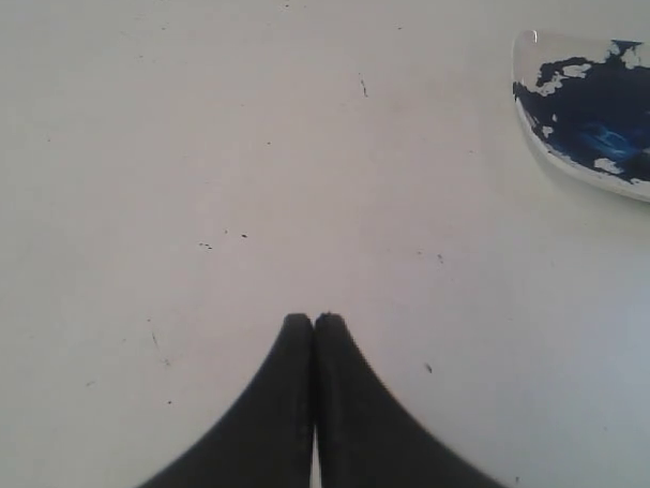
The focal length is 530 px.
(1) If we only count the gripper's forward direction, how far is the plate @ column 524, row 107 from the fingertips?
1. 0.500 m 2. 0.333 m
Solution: 2. 0.333 m
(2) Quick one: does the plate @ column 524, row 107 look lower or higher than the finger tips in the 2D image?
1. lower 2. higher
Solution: 2. higher
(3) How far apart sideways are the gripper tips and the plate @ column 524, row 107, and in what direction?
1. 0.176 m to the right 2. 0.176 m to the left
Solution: 1. 0.176 m to the right
